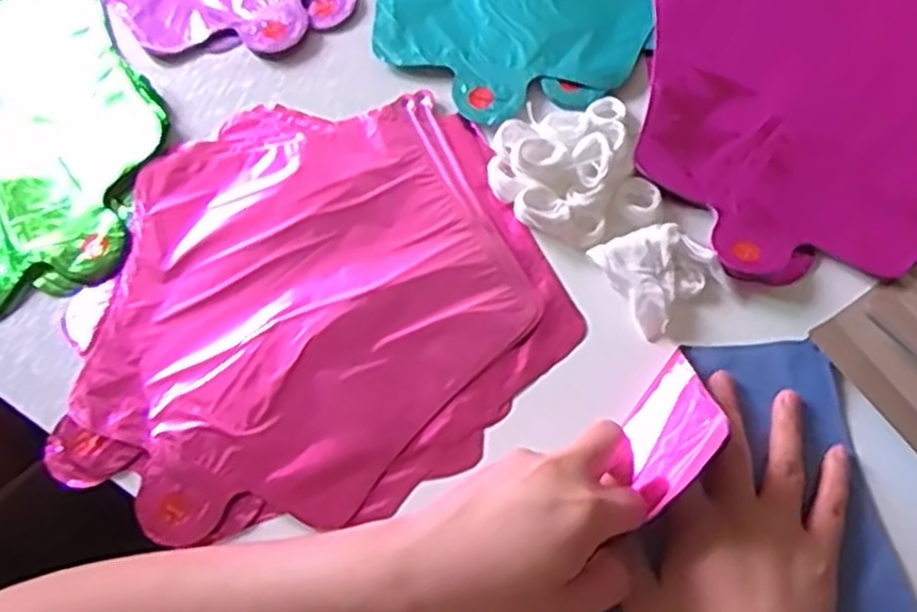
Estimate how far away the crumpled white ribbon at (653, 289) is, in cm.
44.1
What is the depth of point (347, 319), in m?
0.441
